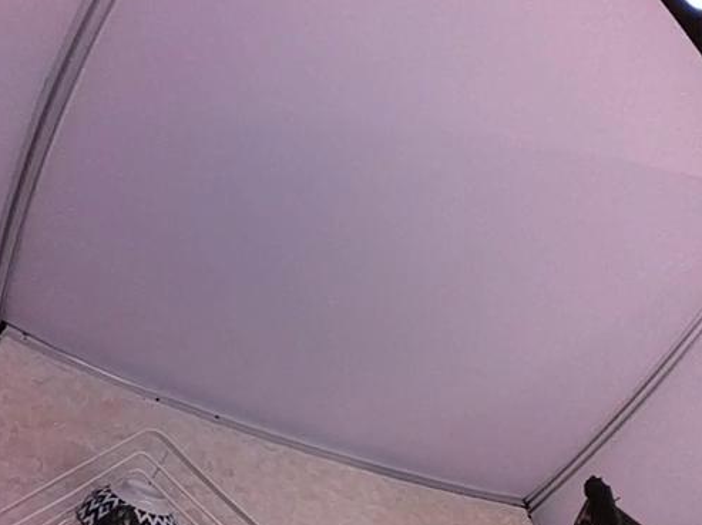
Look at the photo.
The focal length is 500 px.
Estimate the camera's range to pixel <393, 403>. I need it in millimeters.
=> Pixel <393, 403> sits about 831 mm away.
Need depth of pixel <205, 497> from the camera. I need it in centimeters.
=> Maybe 61 cm.
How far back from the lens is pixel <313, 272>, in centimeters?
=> It's roughly 69 cm from the lens.
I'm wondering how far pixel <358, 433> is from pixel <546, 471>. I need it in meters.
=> Just about 0.51 m.
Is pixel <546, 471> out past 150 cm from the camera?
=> Nope.
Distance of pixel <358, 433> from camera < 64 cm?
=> Nope.
